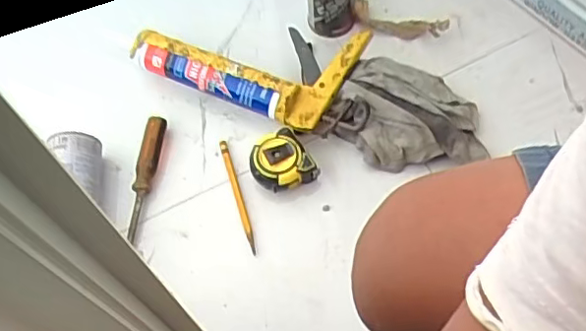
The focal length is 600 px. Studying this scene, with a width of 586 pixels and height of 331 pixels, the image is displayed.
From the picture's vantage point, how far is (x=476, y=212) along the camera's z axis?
0.35 meters

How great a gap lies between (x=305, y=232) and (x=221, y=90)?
205 mm

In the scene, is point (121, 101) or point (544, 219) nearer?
point (544, 219)

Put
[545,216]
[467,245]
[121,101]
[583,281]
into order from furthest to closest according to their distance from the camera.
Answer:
[121,101]
[467,245]
[545,216]
[583,281]

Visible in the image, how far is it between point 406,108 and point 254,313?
0.30m

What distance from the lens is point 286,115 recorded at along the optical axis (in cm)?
72.6

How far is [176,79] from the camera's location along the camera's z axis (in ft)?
2.52

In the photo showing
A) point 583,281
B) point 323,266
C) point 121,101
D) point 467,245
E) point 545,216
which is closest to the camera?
point 583,281

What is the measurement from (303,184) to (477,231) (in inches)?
15.35

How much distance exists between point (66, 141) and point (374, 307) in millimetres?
466

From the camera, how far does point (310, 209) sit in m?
0.72

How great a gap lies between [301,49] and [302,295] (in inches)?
11.90

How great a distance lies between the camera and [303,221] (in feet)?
2.35

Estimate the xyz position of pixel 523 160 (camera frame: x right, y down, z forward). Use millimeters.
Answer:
(147, -3, 381)

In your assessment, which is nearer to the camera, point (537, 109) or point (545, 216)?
point (545, 216)

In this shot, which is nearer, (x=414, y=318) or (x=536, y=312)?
(x=536, y=312)

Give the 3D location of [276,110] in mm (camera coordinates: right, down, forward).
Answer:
(-20, -68, 742)

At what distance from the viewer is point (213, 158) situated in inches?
29.48

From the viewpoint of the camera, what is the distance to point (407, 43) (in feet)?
2.62

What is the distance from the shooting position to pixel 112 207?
74.7 cm

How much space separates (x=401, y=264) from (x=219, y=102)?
1.526 ft

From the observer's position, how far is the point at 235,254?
2.270ft

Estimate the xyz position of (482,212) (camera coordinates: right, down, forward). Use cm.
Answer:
(11.1, 2.7, 35.0)
